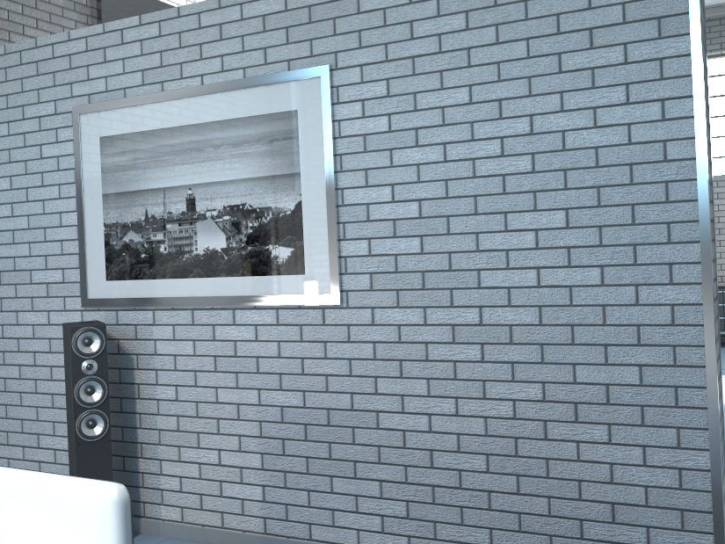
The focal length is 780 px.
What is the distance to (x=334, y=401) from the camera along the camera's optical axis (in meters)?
3.35

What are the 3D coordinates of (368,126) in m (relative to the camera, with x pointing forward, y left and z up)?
(3.21, -0.03, 0.60)

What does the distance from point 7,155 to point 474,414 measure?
9.36ft

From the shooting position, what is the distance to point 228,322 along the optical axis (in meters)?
3.59

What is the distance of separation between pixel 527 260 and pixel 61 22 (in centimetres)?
449

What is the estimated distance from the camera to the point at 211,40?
356 centimetres

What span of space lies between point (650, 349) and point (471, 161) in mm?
965

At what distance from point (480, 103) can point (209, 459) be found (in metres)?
2.03

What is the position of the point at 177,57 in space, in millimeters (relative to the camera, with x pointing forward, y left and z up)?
(3658, 866, 1004)

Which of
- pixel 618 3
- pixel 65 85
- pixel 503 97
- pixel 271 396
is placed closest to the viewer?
pixel 618 3

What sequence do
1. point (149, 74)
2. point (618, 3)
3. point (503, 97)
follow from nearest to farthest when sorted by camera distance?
1. point (618, 3)
2. point (503, 97)
3. point (149, 74)

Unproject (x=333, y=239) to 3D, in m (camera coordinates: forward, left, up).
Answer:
(3.29, 0.12, 0.14)

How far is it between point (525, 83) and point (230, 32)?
140 centimetres

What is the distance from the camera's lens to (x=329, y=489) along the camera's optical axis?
3378 mm

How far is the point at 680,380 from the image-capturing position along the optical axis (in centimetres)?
269

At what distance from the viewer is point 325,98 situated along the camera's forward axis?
3.27 m

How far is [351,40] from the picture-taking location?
3.22 m

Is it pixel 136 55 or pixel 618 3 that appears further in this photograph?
pixel 136 55

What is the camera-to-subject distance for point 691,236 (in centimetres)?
265

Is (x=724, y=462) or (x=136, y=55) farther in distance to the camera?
(x=136, y=55)

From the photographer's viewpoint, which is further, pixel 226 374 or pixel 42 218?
pixel 42 218

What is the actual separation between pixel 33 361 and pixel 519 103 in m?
2.87

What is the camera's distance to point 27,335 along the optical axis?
13.8 ft
